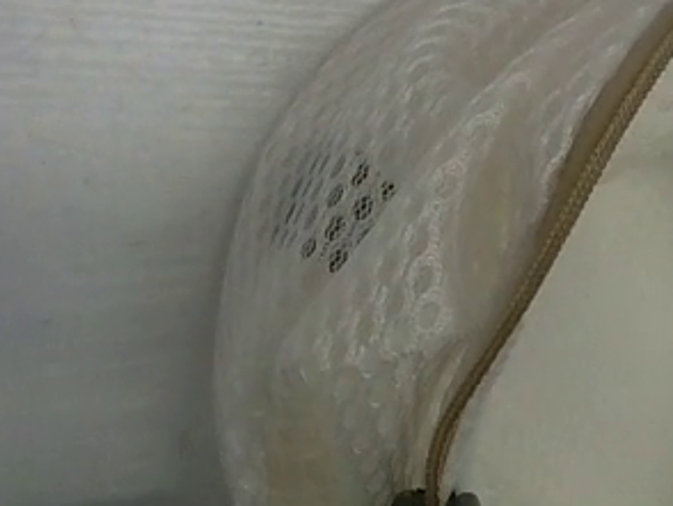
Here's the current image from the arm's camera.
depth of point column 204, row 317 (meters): 0.163
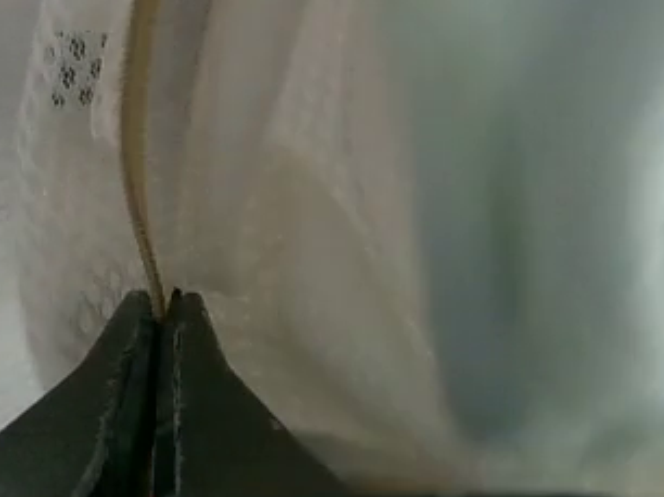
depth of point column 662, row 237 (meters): 0.234
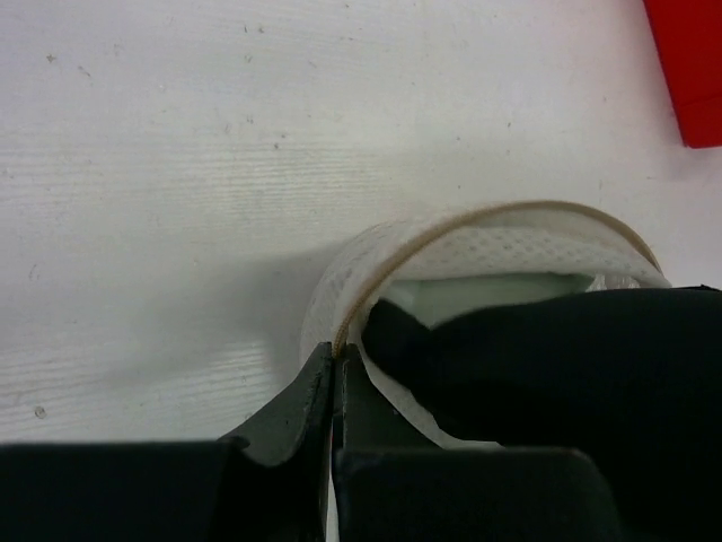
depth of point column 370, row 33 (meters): 0.249
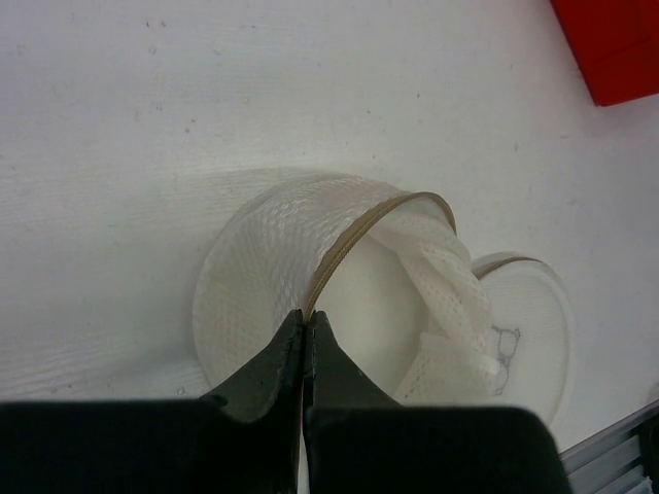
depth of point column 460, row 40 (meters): 0.304
